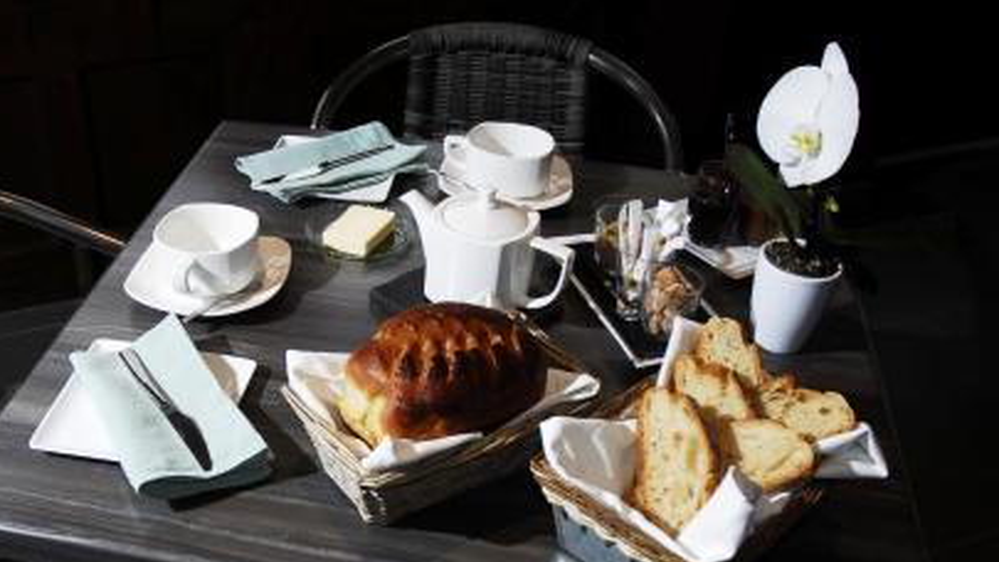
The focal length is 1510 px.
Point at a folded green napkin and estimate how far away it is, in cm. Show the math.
Position in the image: (156, 432)
Edge pixels: (72, 353), (245, 484)
Apparent size = √((245 - 72)² + (484 - 353)²) = 217 px
Real size ≈ 17.2 cm
Distance = focal length × real size / apparent size = 1510 × 17.2 / 217 = 119.7 cm
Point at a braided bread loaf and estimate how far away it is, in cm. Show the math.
Position in the image: (440, 373)
Edge pixels: (339, 400), (541, 353)
Apparent size = √((541 - 339)² + (400 - 353)²) = 207 px
Real size ≈ 15.9 cm
Distance = focal length × real size / apparent size = 1510 × 15.9 / 207 = 116.0 cm
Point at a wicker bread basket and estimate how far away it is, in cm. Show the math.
Position in the image: (435, 469)
Edge pixels: (334, 481), (593, 410)
Apparent size = √((593 - 334)² + (481 - 410)²) = 269 px
Real size ≈ 20.1 cm
Distance = focal length × real size / apparent size = 1510 × 20.1 / 269 = 112.8 cm
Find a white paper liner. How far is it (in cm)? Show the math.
Position in the image: (733, 494)
Edge pixels: (543, 452), (884, 476)
Apparent size = √((884 - 543)² + (476 - 452)²) = 342 px
Real size ≈ 24.7 cm
Distance = focal length × real size / apparent size = 1510 × 24.7 / 342 = 109.1 cm
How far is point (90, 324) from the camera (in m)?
1.347
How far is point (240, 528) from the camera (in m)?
1.142
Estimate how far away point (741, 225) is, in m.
1.487
